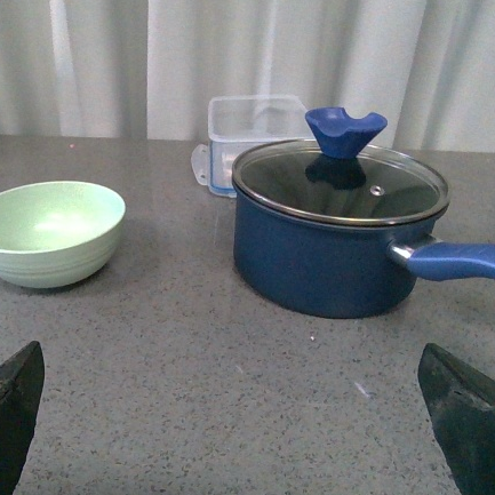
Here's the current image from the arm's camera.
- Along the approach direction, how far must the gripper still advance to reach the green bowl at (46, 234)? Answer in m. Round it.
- Approximately 0.31 metres.
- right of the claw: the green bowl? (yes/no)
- No.
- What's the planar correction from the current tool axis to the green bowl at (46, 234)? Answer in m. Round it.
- Left 0.14 metres; down 0.14 metres.
